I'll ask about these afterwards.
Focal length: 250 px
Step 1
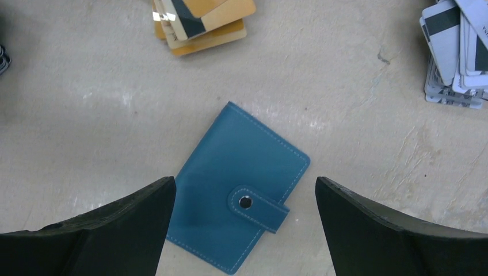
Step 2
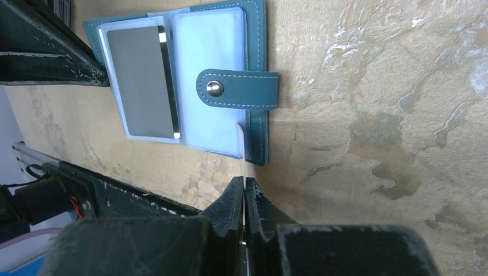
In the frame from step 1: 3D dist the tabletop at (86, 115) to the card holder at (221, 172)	10.5 centimeters.
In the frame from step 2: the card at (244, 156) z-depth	16.8 centimeters.
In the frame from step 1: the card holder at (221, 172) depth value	17.5 centimeters.
